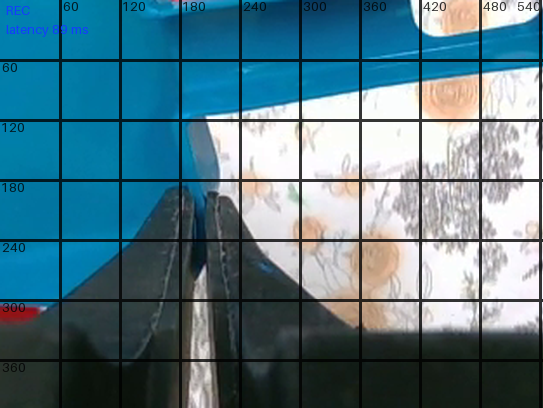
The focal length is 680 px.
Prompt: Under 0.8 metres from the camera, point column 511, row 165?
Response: Yes.

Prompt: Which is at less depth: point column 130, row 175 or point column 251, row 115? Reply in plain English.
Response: Of point column 130, row 175 and point column 251, row 115, the shallower in depth is point column 130, row 175.

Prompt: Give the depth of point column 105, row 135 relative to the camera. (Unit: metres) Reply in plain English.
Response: The depth of point column 105, row 135 is 0.163 metres.

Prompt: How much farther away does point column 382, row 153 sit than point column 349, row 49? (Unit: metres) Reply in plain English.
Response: Along the optical axis, point column 382, row 153 is offset behind point column 349, row 49 by 0.270 metres.

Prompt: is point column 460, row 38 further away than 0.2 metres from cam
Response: No.

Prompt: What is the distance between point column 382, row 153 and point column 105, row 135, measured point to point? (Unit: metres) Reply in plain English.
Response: As the crow flies, point column 382, row 153 to point column 105, row 135 is 0.254 metres.

